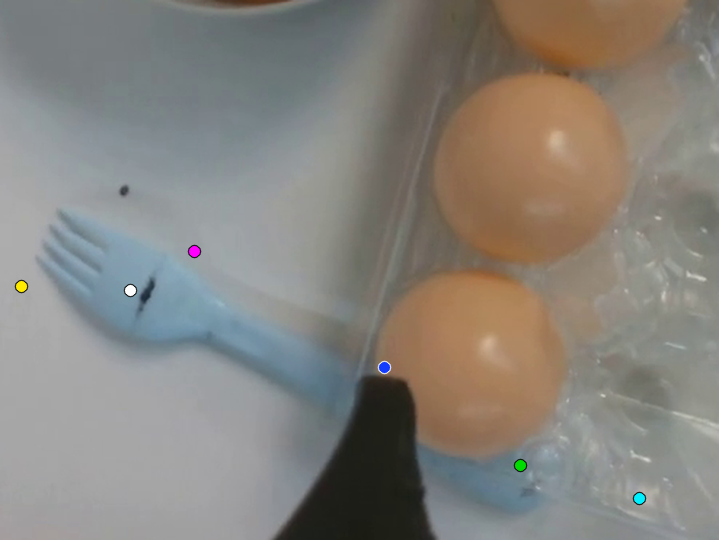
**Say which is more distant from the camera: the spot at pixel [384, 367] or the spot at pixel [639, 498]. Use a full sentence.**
In terms of distance to the camera, between the spot at pixel [384, 367] and the spot at pixel [639, 498] the larger belongs to the spot at pixel [639, 498].

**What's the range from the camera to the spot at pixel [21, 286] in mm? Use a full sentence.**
Along the camera's viewing axis, the spot at pixel [21, 286] is 270 millimetres out.

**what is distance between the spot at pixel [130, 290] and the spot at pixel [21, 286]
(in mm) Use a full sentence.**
From the spot at pixel [130, 290] to the spot at pixel [21, 286] it is 42 millimetres.

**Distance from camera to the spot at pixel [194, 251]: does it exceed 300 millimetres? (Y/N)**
N

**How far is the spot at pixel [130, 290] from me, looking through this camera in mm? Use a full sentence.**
In this image, the depth of the spot at pixel [130, 290] is roughly 252 millimetres.

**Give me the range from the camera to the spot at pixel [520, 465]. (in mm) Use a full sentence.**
In this image, the depth of the spot at pixel [520, 465] is roughly 250 millimetres.

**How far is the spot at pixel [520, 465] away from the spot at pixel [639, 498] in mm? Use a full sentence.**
The segment joining the spot at pixel [520, 465] and the spot at pixel [639, 498] has a length of 33 millimetres.

